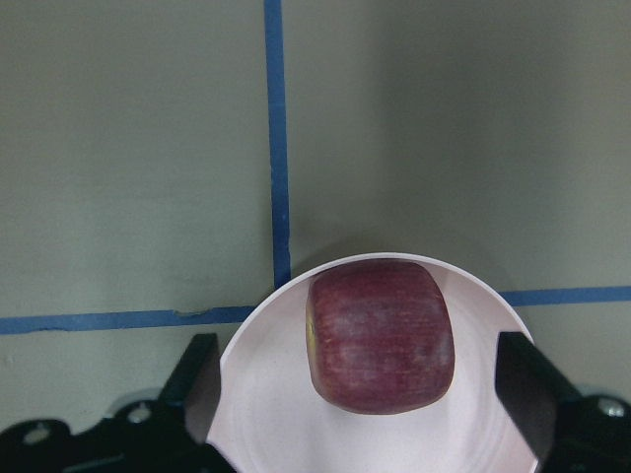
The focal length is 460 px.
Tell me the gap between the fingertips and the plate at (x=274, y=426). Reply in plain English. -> Around 14.6 cm, I'd say.
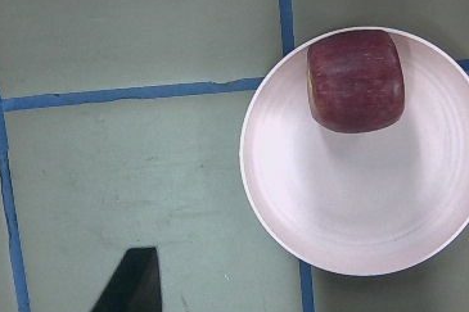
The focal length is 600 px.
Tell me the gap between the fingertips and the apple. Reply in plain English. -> Around 26.0 cm, I'd say.
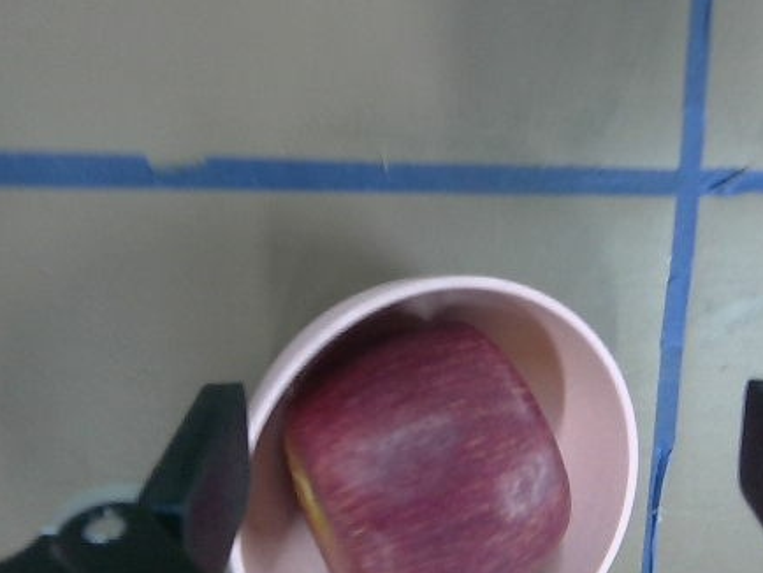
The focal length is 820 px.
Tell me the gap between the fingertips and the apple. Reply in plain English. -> Around 7.5 cm, I'd say.
